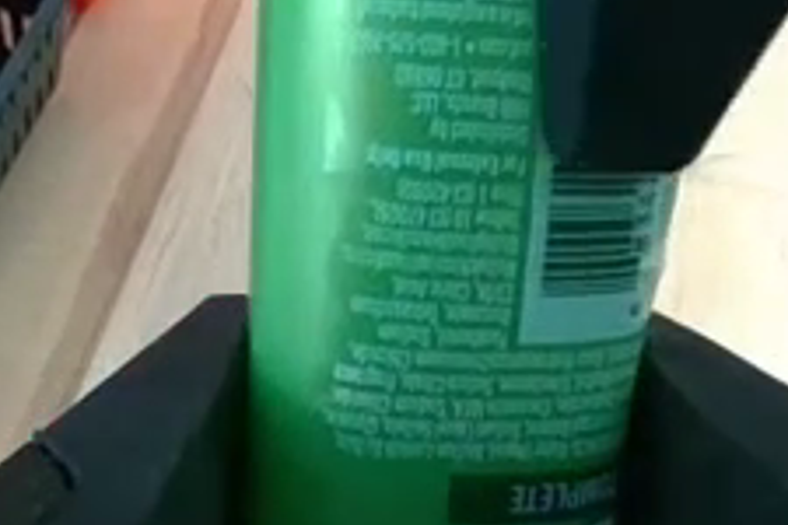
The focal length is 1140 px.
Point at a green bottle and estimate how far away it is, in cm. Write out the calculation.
Position in the image: (453, 260)
Endpoints: (255, 267), (654, 286)
Apparent size = √((654 - 255)² + (286 - 267)²) = 399 px
Actual size ≈ 3.1 cm
Distance = focal length · actual size / apparent size = 1140 · 3.1 / 399 = 8.9 cm
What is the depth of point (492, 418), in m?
0.084
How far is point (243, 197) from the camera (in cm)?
30.8
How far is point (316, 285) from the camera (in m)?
0.084
